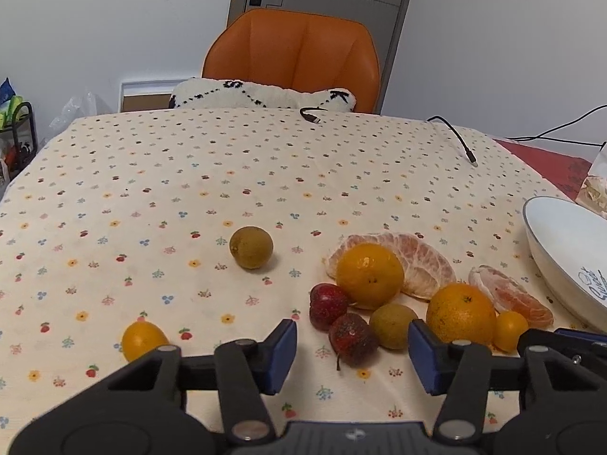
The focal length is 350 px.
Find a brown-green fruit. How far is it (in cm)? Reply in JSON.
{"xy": [394, 325], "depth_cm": 18.4}
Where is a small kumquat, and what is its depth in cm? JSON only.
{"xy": [511, 330], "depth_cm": 19.9}
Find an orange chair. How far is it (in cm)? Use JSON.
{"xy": [292, 55], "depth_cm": 87.9}
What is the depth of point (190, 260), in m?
0.212
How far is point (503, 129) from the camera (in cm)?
116.2
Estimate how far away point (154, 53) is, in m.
1.252
